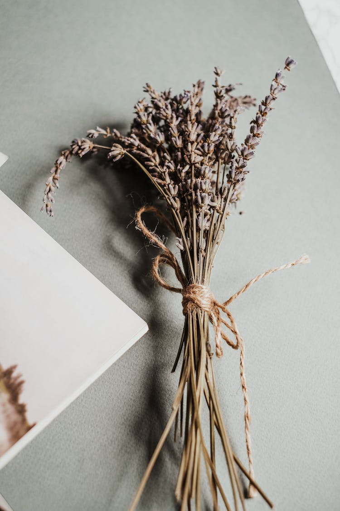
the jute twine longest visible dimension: 17.0 cm
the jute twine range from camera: 27.8 cm
